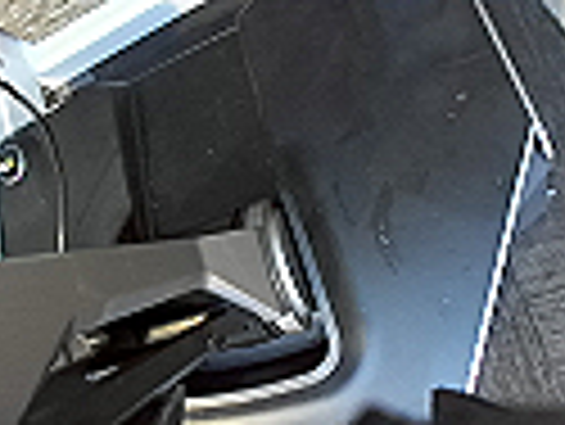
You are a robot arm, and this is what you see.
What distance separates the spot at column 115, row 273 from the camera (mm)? The camera is 172 mm from the spot at column 115, row 273.
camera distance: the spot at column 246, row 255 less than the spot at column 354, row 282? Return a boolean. true
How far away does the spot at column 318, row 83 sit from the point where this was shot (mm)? Looks like 430 mm.
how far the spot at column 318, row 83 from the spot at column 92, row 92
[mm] I'd say 306 mm.
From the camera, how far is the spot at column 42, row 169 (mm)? Maybe 519 mm.
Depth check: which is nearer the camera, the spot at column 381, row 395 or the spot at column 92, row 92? I'd say the spot at column 381, row 395.
